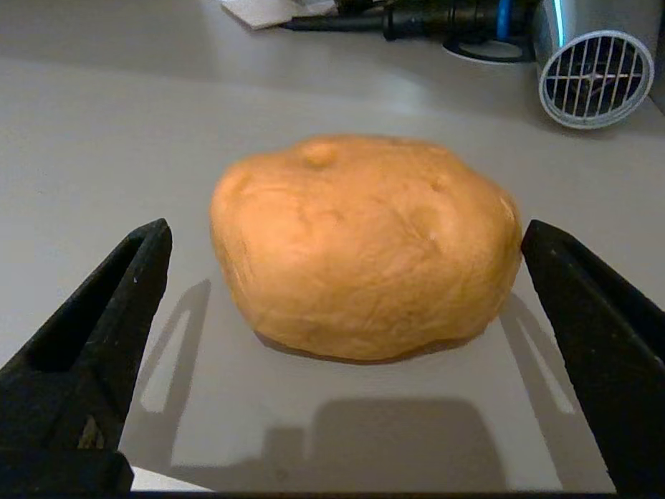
**Who's closer to the camera, the surface at (551, 74) or the surface at (511, 58)?**
the surface at (551, 74)

**Which of these is closer to the viewer: the surface at (588, 82) or the surface at (522, 16)?**
the surface at (588, 82)

**From this vantage point, how far off is the surface at (589, 145)? Round it. Don't use digits.**
twenty-eight centimetres

**Depth reading at the surface at (380, 35)? Round it. Don't use digits.**
forty centimetres

**Depth to the surface at (401, 38), please. Round it. Don't use digits.**
thirty-nine centimetres

**Compute the norm of the vector from the surface at (589, 145) to the surface at (401, 38). Round it. Don't use digits.**
eighteen centimetres

